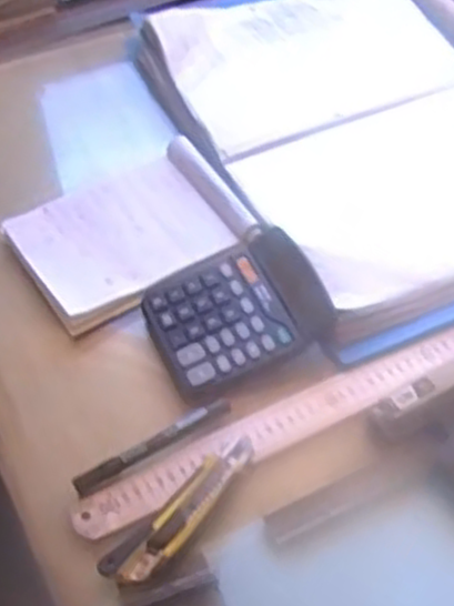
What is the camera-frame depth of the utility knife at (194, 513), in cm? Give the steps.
Opposite edges: (247, 437), (124, 587)
Physical span parallel to the image plane ~ 14.7 cm
Apparent span = sqrt((247 - 124)**2 + (587 - 437)**2) = 194 px
Focal length ~ 820 px
Distance from the camera = focal length * physical span / apparent span = 820 * 14.7 / 194 = 62.1 cm
